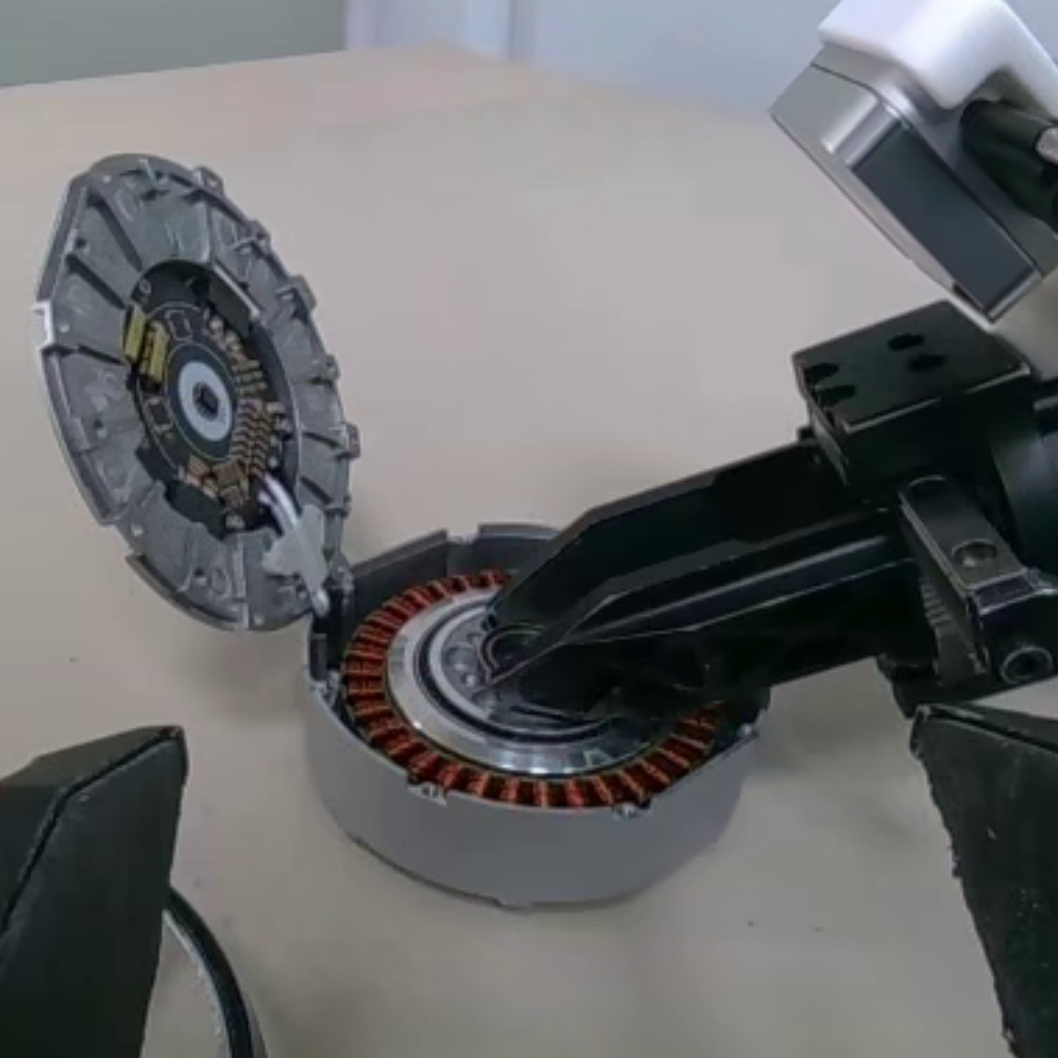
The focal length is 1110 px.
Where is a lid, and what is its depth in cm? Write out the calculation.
Position in the image: (188, 369)
Endpoints: (112, 156), (276, 626)
Apparent span = √((276 − 112)² + (626 − 156)²) = 498 px
True span ≈ 8.4 cm
Distance = focal length × true span / apparent span = 1110 × 8.4 / 498 = 18.7 cm
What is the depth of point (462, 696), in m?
0.20
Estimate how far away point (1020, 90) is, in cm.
13.6
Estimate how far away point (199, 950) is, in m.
0.17
